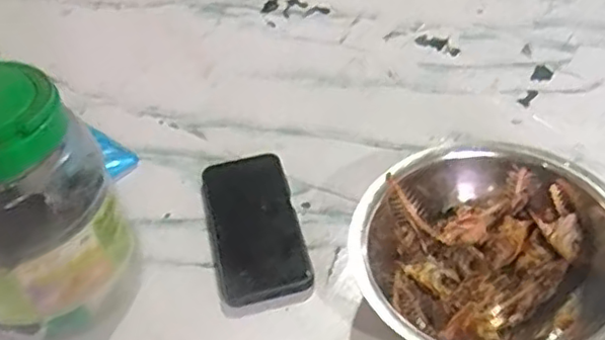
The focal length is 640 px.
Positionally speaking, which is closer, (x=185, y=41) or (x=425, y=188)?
(x=425, y=188)

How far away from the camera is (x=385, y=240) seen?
21.62 inches

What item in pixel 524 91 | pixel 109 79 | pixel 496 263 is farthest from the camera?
pixel 109 79

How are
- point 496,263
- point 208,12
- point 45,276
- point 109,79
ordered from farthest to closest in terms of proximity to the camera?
point 208,12
point 109,79
point 496,263
point 45,276

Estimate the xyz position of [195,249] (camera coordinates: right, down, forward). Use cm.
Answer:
(-9.8, 7.3, 59.5)

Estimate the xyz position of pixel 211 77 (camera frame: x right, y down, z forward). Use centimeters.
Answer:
(-11.0, -11.2, 78.5)

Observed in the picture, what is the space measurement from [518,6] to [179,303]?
582 mm

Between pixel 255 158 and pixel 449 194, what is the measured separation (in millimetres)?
204

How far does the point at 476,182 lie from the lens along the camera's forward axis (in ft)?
1.831

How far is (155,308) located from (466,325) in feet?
0.839

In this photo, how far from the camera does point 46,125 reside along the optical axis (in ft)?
1.434

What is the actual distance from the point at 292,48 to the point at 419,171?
1.066ft

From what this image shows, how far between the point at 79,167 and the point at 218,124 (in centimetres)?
23.7

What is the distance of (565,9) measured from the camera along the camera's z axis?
0.826 meters

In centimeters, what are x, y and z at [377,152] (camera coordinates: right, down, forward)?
(7.8, -1.8, 66.4)

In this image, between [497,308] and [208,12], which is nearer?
[497,308]

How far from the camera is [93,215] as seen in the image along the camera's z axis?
1.604ft

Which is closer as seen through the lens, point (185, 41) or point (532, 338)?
point (532, 338)

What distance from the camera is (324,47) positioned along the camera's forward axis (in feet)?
2.658

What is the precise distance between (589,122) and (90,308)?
52.1 centimetres

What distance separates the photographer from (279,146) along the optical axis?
2.247 ft

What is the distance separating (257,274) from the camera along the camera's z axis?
560mm

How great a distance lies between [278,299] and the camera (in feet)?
1.789
